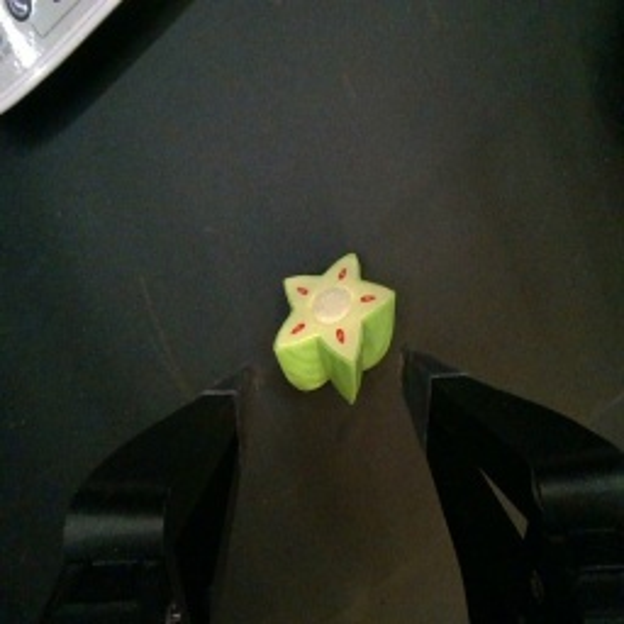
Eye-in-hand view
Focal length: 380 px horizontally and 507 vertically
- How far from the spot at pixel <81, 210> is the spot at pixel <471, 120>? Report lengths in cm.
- Approx. 16.9 cm
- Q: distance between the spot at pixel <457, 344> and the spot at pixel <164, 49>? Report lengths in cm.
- Approx. 15.7 cm
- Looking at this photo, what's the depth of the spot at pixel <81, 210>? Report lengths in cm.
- Approx. 16.6 cm
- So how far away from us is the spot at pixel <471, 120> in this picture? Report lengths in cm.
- Approx. 15.8 cm
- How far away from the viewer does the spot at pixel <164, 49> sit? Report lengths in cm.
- Approx. 15.6 cm
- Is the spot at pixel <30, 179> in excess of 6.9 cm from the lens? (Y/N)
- Y
